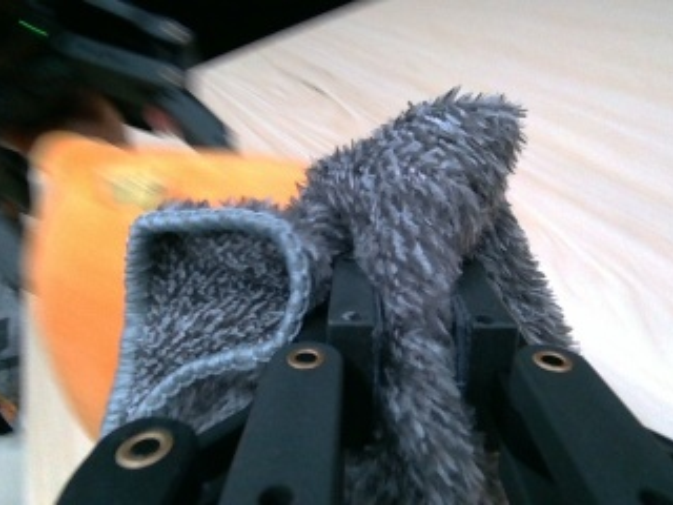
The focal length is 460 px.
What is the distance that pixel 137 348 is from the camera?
0.091 meters

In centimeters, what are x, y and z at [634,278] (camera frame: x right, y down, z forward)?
(13.0, 1.2, 19.3)

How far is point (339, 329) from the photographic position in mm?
72

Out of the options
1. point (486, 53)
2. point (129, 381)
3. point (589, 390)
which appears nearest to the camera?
point (589, 390)

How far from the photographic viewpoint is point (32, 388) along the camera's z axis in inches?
9.09

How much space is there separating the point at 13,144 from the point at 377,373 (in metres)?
0.198

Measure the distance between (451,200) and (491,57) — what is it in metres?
0.359

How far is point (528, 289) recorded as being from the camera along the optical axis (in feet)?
0.313

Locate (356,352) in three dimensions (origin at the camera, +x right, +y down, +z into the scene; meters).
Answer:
(0.003, 0.016, 0.073)

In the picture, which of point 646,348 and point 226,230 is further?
point 646,348

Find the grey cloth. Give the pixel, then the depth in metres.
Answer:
(406, 243), 0.082 metres

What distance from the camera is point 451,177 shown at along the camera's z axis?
86 mm

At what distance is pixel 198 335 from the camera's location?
0.293 ft

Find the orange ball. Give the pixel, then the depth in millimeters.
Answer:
[70,285], 134 millimeters

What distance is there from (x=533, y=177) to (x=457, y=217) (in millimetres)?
199

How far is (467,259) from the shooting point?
9.3cm

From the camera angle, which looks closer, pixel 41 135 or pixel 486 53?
pixel 41 135

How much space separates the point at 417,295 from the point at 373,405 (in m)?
0.020

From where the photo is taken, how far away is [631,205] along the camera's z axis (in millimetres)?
225
